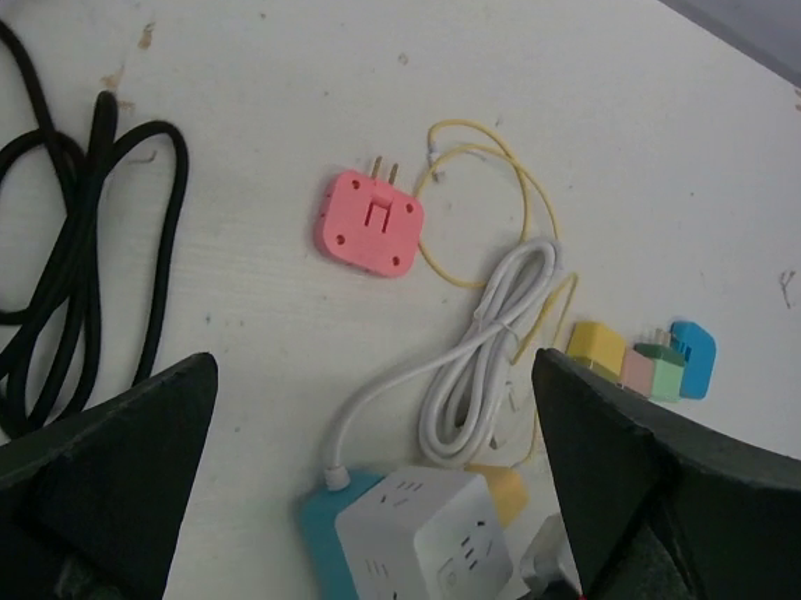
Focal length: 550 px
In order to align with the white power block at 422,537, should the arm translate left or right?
Right, as far as I can tell.

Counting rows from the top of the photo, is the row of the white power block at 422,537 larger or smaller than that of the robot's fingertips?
The row number is larger for the white power block at 422,537.

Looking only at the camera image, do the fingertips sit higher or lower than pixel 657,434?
In the camera image, the fingertips appear higher than pixel 657,434.

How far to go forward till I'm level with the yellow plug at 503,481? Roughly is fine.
5 cm from the fingertips.

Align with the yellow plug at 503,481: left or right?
Going by the photo, right.

